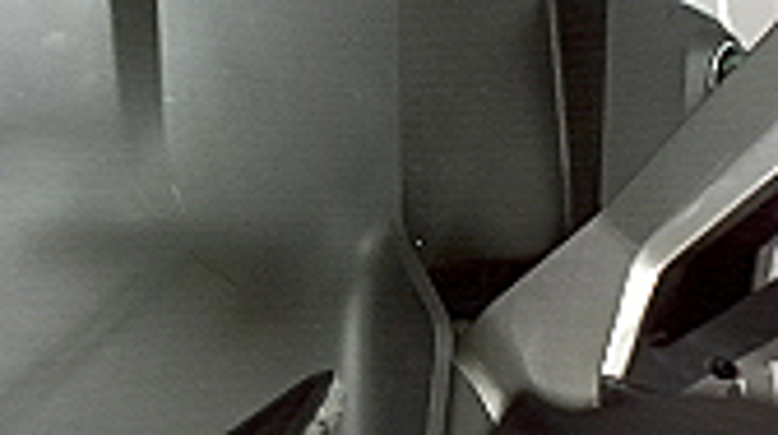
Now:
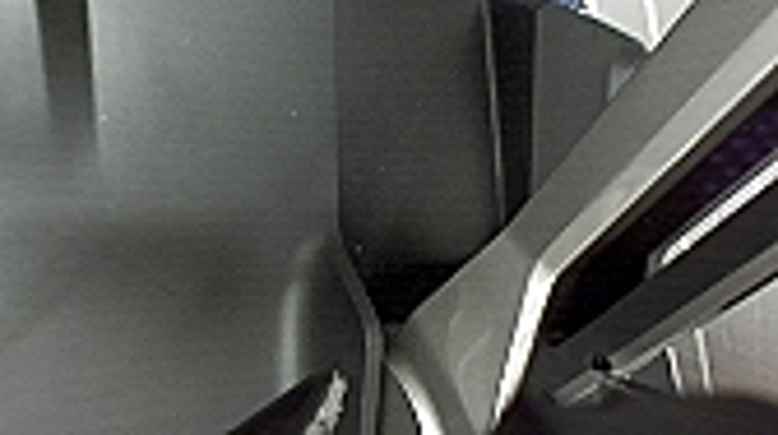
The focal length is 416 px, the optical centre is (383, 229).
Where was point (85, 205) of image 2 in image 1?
[151, 190]
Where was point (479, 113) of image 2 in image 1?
[543, 101]
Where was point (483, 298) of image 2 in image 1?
[573, 291]
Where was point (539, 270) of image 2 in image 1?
[644, 258]
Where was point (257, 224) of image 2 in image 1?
[319, 213]
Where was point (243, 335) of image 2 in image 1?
[305, 330]
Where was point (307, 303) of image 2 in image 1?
[371, 297]
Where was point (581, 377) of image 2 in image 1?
[699, 381]
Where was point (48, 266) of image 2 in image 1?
[115, 251]
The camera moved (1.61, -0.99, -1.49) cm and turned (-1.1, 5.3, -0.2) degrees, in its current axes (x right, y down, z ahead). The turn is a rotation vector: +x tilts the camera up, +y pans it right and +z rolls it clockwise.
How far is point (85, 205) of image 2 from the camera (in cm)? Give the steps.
In image 1: (151, 190)
Lens distortion: small
With the camera's turn undone = (151, 190) rotated by (1.1, -5.3, 0.2) degrees = (97, 178)
Parallax in y = 178 - 205 = -27 px
Pixels from centre = 178 - 229 = -51 px
Depth = (focal length * move down - pixels from centre * move ahead) / parallax = (416 * (-0.99) - (-51) * (-1.49)) / (-27) = (-411.84 - 75.99) / (-27) = -487.83 / (-27) = 18.1 cm
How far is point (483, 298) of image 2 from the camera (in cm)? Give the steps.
In image 1: (573, 291)
Lens distortion: small
With the camera's turn undone = (573, 291) rotated by (1.1, -5.3, 0.2) degrees = (528, 281)
Parallax in x = 528 - 483 = 45 px
Pixels from centre = 528 - 383 = 145 px
Depth = (focal length * move right - pixels from centre * move ahead) / parallax = (416 * 1.61 - 145 * (-1.49)) / 45 = (669.76 - (-216.05)) / 45 = 885.81 / 45 = 19.7 cm
